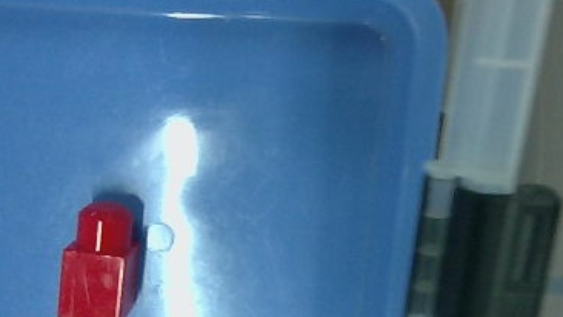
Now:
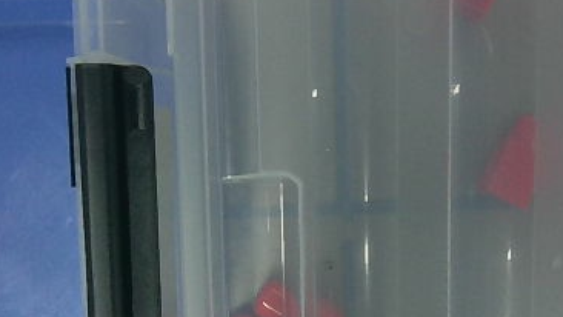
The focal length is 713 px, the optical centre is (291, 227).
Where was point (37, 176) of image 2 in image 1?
[223, 219]
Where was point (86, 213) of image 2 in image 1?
out of view
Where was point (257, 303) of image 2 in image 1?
out of view
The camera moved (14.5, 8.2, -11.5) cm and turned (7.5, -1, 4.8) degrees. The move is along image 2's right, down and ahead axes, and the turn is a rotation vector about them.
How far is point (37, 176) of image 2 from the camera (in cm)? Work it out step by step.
Same point in image 1: (223, 219)
Lens distortion: small
Corrected for the turn = (223, 219) rotated by (-7.5, 1, -4.8) degrees = (239, 318)
Parallax in x = 239 - 37 = 202 px
Pixels from centre = 239 - 291 = -52 px
Depth = (focal length * move right - pixels from centre * move ahead) / parallax = (713 * 14.5 - (-52) * (-11.5)) / 202 = (10338.5 - 598) / 202 = 9740.5 / 202 = 48.2 cm
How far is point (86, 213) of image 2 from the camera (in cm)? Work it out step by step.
Same point in image 1: out of view, so can't triangulate
Depth by eye: about 31.5 cm
